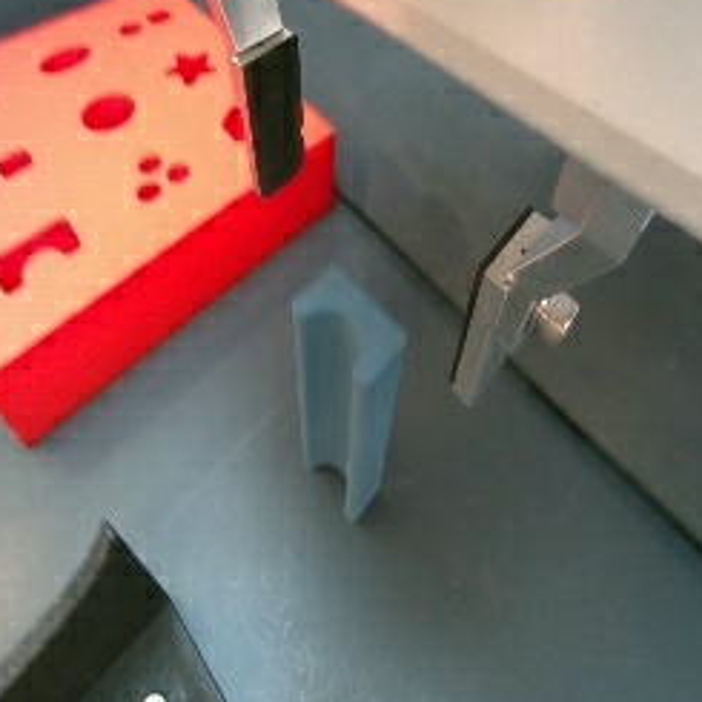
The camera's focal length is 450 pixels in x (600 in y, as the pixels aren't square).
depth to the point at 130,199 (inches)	10
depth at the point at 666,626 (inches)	9
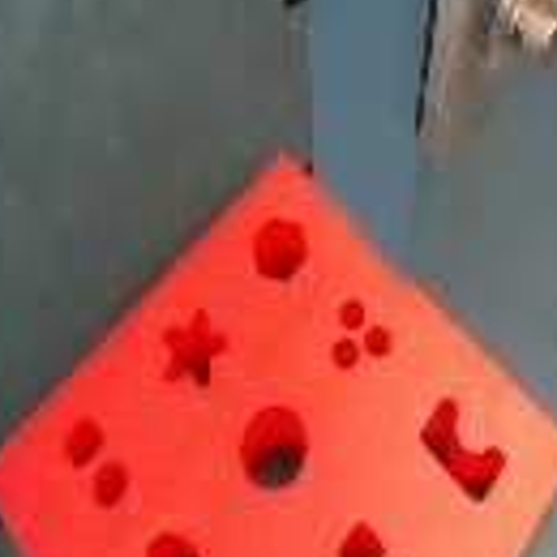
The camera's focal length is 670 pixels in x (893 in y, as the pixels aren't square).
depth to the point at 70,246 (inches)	17
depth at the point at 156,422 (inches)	15
